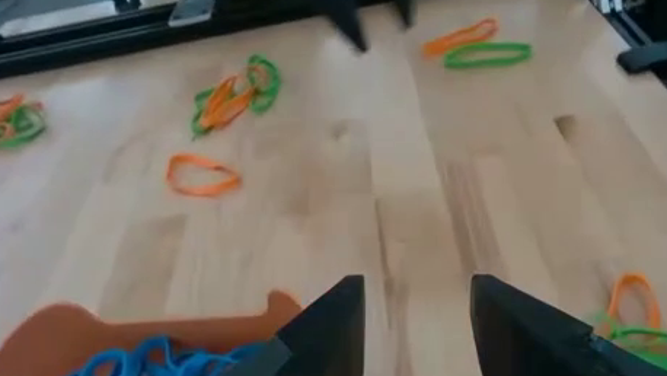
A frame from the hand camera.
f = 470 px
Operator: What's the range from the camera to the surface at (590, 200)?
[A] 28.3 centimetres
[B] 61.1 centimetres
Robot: A
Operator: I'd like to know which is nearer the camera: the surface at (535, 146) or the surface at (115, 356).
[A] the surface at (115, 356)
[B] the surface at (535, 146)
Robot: A
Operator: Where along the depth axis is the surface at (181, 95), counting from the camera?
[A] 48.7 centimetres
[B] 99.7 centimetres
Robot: A
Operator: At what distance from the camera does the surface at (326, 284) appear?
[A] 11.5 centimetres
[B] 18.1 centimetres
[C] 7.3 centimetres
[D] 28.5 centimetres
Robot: D
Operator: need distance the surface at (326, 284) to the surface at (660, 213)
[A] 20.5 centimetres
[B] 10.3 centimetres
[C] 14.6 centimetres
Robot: A
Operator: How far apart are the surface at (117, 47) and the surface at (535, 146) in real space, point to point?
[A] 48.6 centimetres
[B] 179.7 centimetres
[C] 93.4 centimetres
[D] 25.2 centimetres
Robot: A
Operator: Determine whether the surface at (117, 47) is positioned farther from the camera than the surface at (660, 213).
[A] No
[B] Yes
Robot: B
